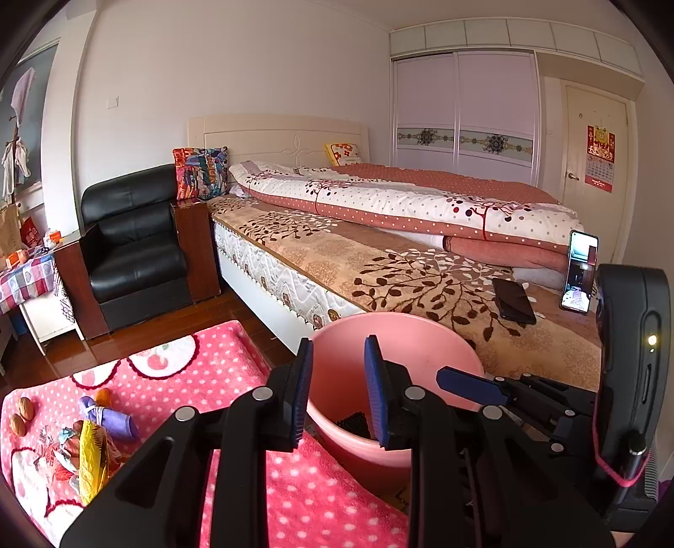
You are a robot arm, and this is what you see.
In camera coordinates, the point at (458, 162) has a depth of 2.3 meters.
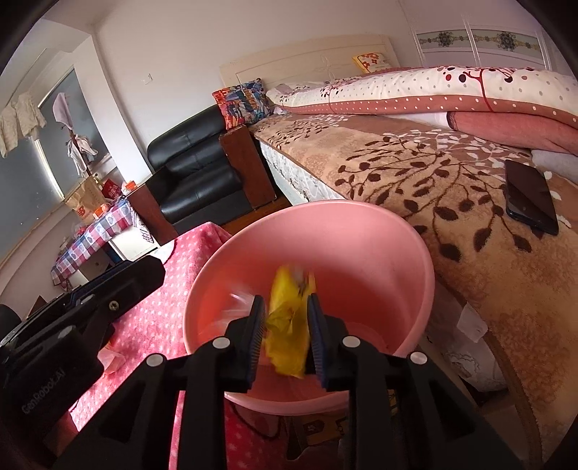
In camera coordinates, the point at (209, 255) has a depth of 0.3 meters.
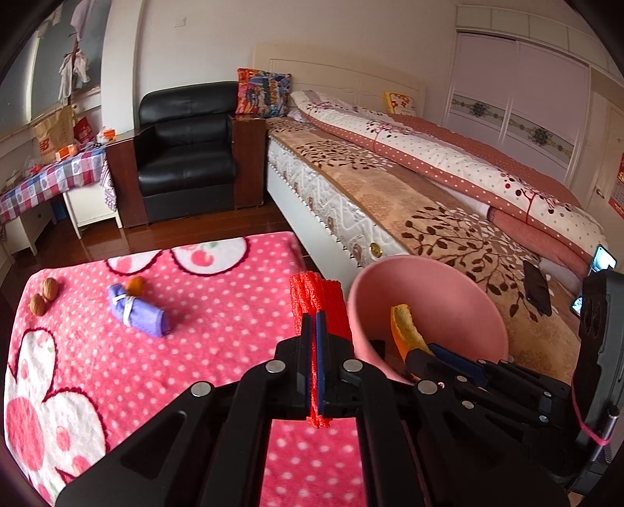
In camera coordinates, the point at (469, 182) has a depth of 0.5 meters.
